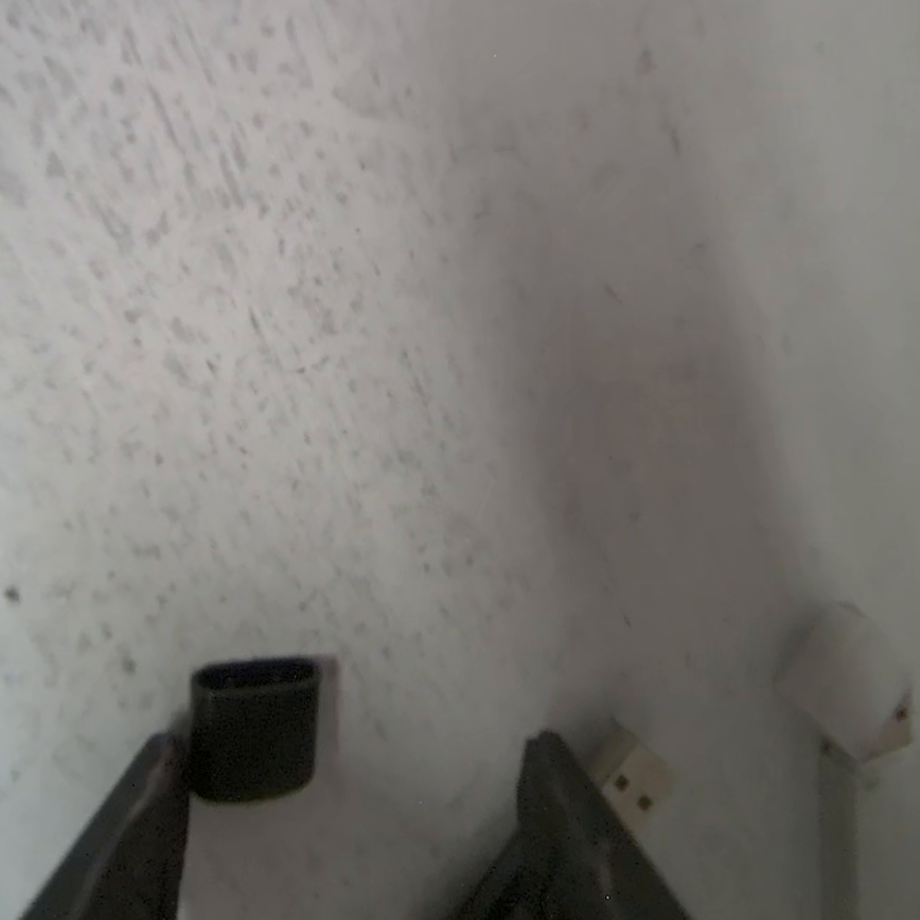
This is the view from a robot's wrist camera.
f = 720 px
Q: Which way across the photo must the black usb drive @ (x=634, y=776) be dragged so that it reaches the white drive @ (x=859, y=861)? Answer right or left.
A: right
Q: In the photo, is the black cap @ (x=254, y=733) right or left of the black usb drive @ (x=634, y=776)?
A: left
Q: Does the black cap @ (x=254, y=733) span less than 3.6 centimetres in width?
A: yes
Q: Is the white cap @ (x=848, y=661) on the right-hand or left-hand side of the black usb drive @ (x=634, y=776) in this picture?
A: right
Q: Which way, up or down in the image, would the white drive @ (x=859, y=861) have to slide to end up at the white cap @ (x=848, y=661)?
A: up
